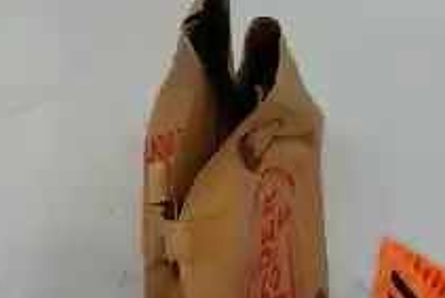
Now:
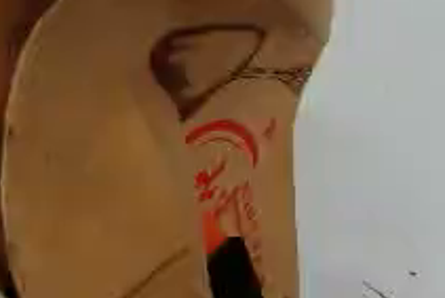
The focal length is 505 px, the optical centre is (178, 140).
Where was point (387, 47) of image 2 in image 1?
[377, 58]
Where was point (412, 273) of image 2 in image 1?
hidden
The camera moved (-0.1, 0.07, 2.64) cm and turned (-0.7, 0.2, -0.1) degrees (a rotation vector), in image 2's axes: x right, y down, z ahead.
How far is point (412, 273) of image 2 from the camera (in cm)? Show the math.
Match in image 1: hidden, so can't triangulate
Estimated depth ≈ 52.2 cm
